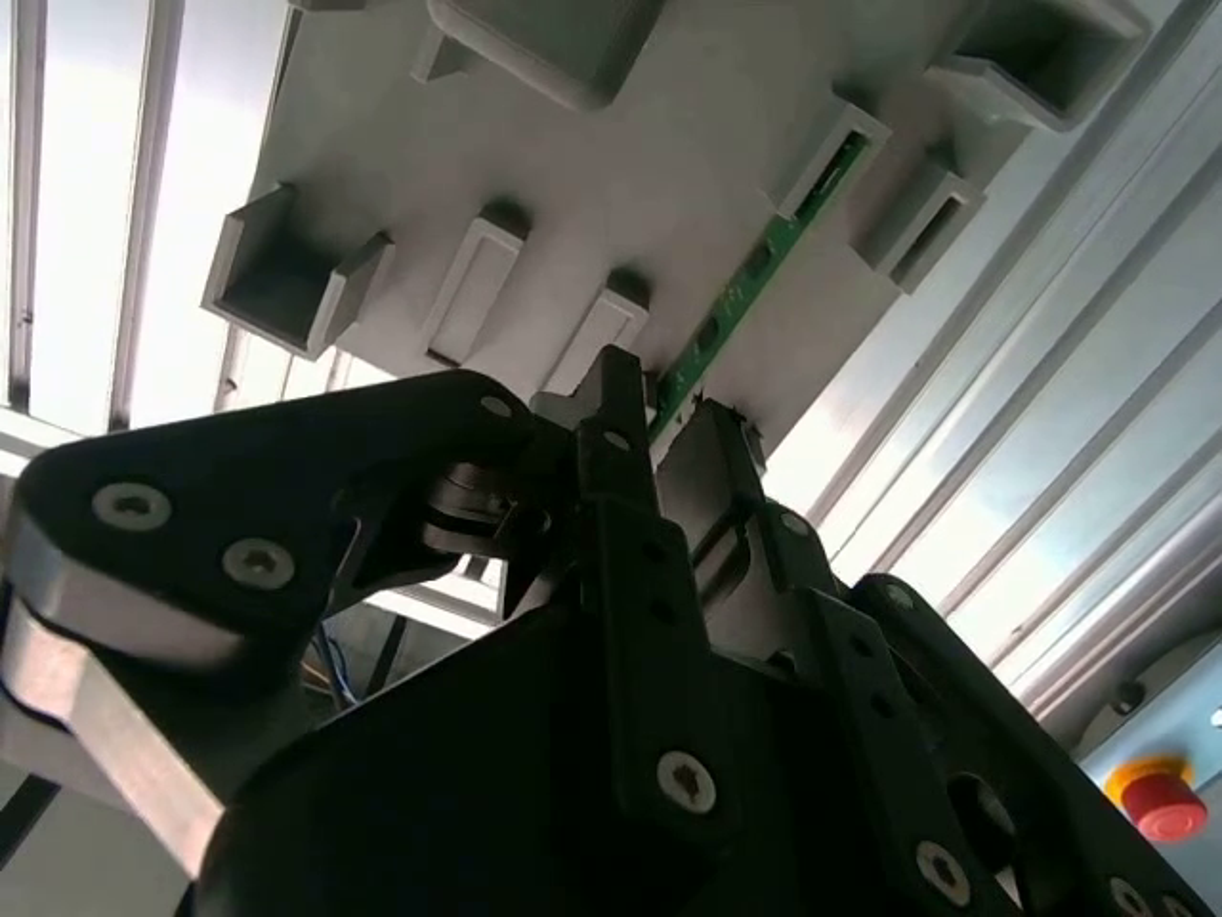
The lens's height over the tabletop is 10.0 inches.
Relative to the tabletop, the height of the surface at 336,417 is 6.7 inches.
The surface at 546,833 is 8.5 inches above the tabletop.
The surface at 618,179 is 0.0 inches above the tabletop.
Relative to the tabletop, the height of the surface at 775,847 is 8.4 inches.
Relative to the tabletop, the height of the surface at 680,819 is 8.5 inches.
